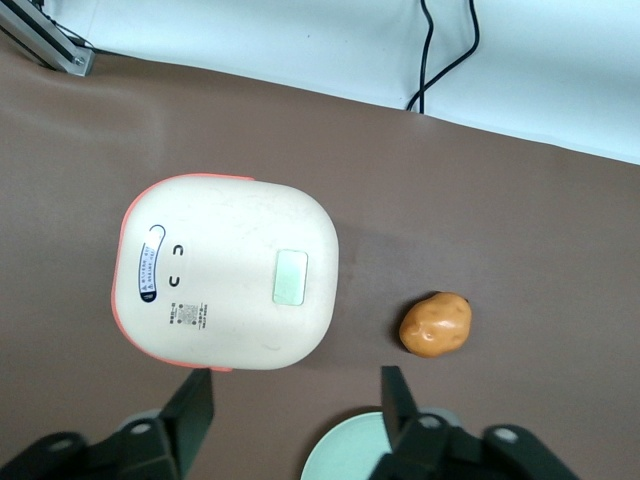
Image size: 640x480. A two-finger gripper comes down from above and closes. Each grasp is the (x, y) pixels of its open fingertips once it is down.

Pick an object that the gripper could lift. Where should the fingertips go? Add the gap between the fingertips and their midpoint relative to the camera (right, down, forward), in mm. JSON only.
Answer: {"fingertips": [[419, 292], [448, 357]], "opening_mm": 87, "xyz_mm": [136, 105, 478]}

